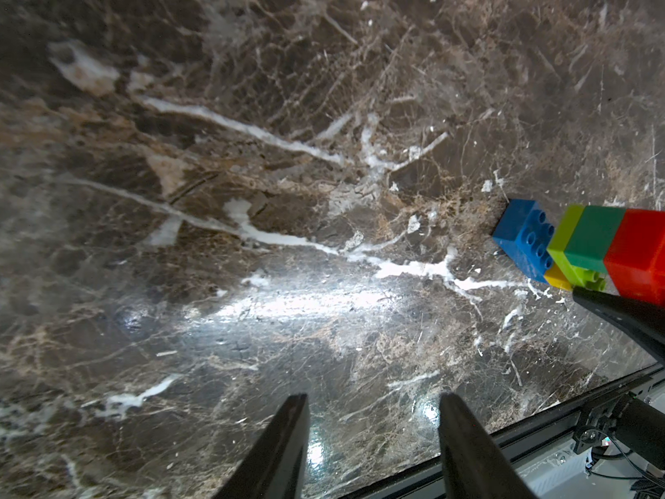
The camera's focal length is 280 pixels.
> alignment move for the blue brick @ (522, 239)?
Right by 0.105 m, up by 0.005 m.
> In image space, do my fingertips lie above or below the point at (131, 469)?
Above.
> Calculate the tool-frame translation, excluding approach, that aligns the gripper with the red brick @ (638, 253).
Right by 0.132 m, up by 0.024 m.
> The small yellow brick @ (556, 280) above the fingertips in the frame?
Yes.
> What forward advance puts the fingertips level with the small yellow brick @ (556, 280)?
Roughly 0.105 m.
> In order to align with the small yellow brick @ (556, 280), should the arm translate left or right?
Right.
